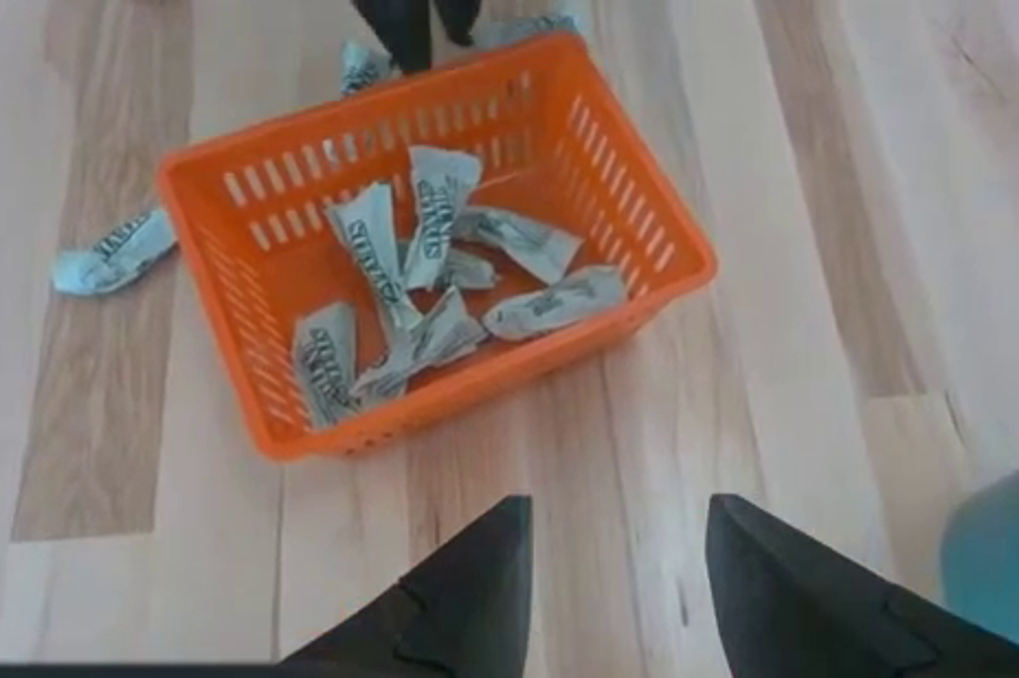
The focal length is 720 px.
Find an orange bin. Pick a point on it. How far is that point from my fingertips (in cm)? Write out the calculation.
Where the fingertips would meet: at (625, 522), depth ≈ 10.9 cm
Orange bin: at (519, 106), depth ≈ 27.3 cm
Ahead = object depth - fingertip depth = 27.3 - 10.9 = 16.4 cm
Right of the fingertips ≈ -2.4 cm
Down from the fingertips ≈ -13.1 cm
Distance = sqrt(ahead^2 + right^2 + down^2) = sqrt(16.4^2 + (-2.4)^2 + (-13.1)^2) = 21.1 cm
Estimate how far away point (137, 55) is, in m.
0.31
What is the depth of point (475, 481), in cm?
25.7
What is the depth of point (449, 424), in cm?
26.3
